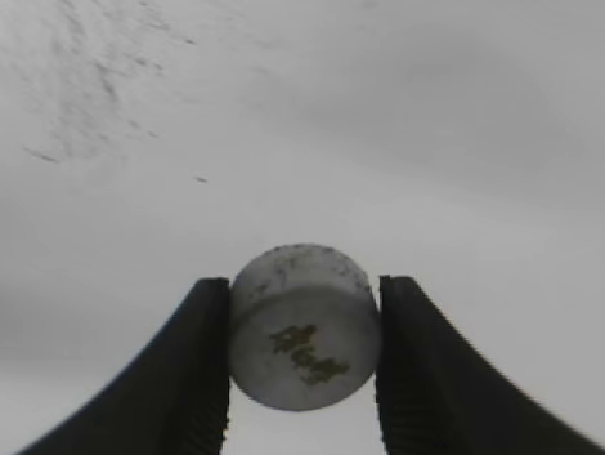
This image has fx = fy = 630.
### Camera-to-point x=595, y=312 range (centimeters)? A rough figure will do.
38 cm

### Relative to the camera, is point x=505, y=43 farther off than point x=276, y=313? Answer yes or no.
Yes

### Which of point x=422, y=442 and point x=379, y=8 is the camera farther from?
Point x=379, y=8

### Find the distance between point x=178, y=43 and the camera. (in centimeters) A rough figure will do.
27 cm

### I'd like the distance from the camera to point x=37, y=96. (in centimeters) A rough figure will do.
27 cm

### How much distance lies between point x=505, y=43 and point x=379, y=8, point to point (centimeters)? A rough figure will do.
6 cm

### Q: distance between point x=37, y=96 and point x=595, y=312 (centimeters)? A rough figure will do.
32 cm

